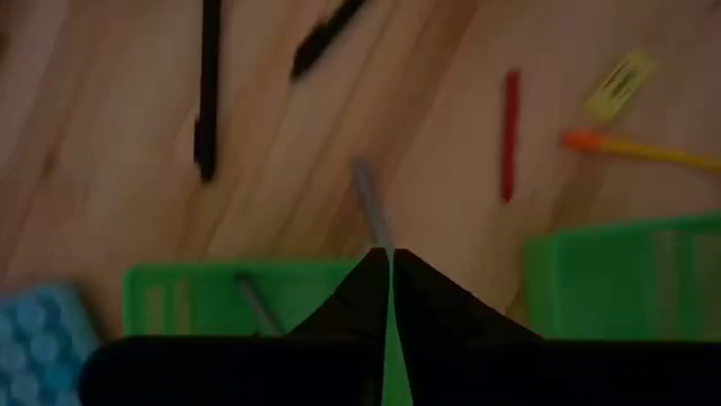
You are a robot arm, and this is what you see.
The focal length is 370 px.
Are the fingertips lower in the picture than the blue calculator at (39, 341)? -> No
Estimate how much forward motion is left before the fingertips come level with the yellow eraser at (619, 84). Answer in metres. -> 0.163m
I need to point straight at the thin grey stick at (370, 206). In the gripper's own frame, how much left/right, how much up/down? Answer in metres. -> Left by 0.006m / down by 0.029m
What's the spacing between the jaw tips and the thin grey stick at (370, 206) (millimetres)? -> 138mm
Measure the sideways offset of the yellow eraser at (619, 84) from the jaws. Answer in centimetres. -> Right by 16.3cm
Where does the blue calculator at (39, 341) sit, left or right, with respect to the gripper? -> Left
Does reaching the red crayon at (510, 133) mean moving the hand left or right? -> Right
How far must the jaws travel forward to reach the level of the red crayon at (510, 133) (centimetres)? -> 15.1cm
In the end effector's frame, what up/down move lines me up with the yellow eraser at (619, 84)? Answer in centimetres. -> Up by 5.0cm
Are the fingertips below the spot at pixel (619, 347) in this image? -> No
